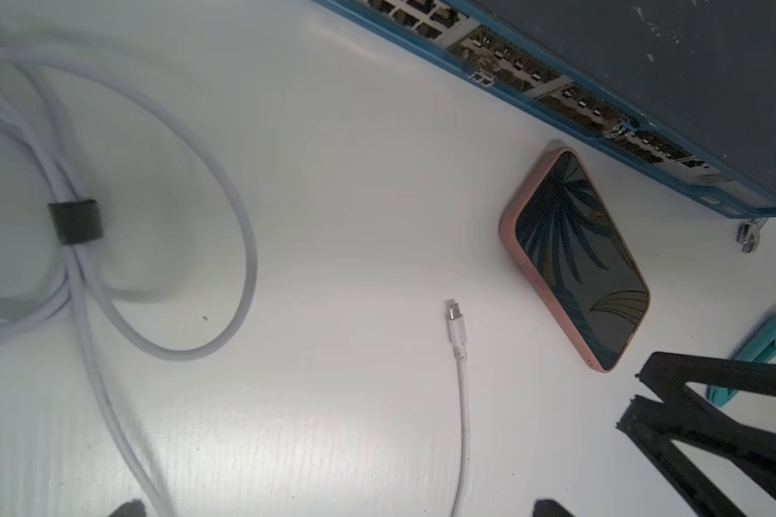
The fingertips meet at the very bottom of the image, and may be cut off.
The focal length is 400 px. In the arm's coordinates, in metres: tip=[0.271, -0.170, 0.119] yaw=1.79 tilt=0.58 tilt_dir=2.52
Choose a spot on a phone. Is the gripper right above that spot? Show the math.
Phone: at (559, 234)
Spot straight below the gripper: (239, 385)
Offset right in the image ≈ 0.201 m
Offset up in the image ≈ 0.070 m
Image right, in the arm's axes = (cos(yaw), sin(yaw)) = (cos(1.79), sin(1.79)) = (-0.217, 0.976)
Image up, in the arm's axes = (-sin(yaw), cos(yaw)) = (-0.976, -0.217)
Move = offset right · image right + offset up · image up = 0.201 · (-0.217, 0.976) + 0.070 · (-0.976, -0.217) = (-0.112, 0.181) m
New position = tip + move = (0.271, -0.170) + (-0.112, 0.181) = (0.159, 0.011) m
Distance to move = √((-0.112)² + 0.181²) = 0.213 m
Lined up (within 0.02 m)? 0.213 ≥ 0.02, so no
